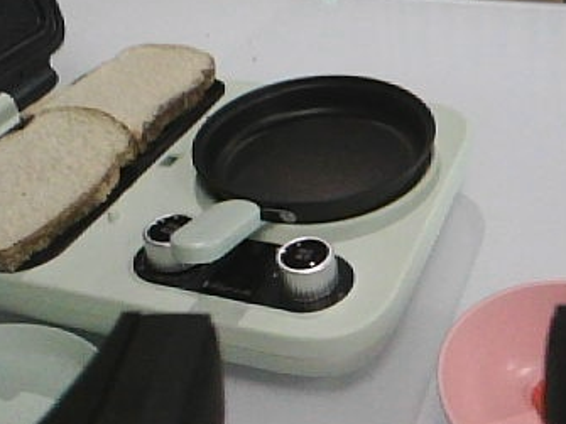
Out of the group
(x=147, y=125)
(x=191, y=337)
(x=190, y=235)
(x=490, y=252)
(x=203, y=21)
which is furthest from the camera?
(x=203, y=21)

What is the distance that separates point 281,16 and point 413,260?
52.7 centimetres

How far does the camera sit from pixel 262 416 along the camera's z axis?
0.466m

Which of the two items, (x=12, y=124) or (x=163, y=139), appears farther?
(x=12, y=124)

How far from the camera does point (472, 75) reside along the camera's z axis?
755mm

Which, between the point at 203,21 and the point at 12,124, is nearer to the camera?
the point at 12,124

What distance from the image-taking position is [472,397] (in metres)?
0.411

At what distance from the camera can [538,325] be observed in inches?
16.96

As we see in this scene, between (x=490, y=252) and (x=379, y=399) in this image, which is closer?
(x=379, y=399)

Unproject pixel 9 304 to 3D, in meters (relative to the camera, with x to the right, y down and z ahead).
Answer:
(-0.157, 0.053, 0.510)

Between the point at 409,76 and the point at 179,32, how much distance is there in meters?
0.282

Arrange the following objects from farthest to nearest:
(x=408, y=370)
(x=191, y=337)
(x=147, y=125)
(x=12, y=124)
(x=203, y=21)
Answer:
(x=203, y=21) → (x=12, y=124) → (x=147, y=125) → (x=408, y=370) → (x=191, y=337)

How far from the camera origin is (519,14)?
85.2cm

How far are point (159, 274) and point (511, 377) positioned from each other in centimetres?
20.0

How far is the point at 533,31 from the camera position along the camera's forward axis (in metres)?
0.815

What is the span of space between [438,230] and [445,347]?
0.129m

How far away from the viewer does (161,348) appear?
0.335 feet

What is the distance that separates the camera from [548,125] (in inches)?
26.34

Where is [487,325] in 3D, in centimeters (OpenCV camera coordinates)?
(10.4, 5.8, 42.3)

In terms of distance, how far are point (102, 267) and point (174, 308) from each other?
0.201 feet

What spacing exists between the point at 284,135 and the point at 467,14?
374 millimetres

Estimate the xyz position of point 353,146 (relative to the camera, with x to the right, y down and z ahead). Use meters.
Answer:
(0.049, -0.045, 0.569)

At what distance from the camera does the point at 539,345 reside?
1.419ft
